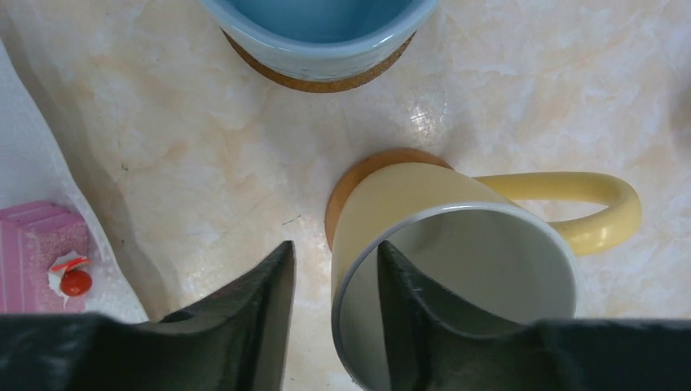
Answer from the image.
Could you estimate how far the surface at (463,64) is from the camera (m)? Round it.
0.20 m
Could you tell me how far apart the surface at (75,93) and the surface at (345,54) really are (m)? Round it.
0.17 m
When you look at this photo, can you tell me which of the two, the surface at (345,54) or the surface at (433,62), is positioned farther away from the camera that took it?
the surface at (433,62)
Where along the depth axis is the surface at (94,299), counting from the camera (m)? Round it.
0.22 m
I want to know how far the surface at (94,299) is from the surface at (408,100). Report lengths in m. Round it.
0.23 m
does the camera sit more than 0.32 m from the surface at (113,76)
no
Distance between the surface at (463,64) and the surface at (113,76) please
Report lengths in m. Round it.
0.19 m
